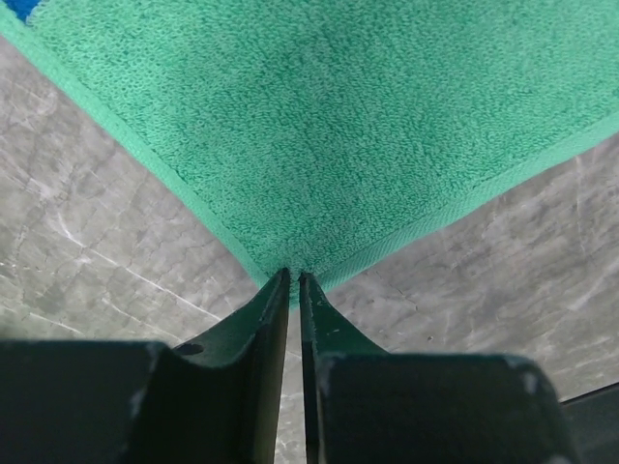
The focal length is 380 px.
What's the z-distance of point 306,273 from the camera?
Close to 14.1 centimetres.
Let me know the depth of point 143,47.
Close to 9.9 centimetres.
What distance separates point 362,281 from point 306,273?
Estimated: 2.8 centimetres.
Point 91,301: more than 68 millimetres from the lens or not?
Yes.
